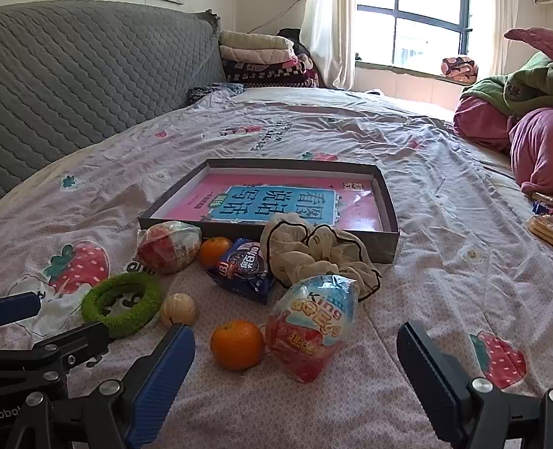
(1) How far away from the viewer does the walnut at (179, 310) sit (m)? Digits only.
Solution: 0.229
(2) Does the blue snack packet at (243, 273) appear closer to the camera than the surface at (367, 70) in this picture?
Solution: Yes.
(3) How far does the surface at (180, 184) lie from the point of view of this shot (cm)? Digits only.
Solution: 44.1
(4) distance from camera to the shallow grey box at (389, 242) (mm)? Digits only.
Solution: 286
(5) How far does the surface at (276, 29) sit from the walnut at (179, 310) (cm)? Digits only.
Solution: 295.7
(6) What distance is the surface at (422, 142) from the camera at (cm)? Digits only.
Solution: 69.7
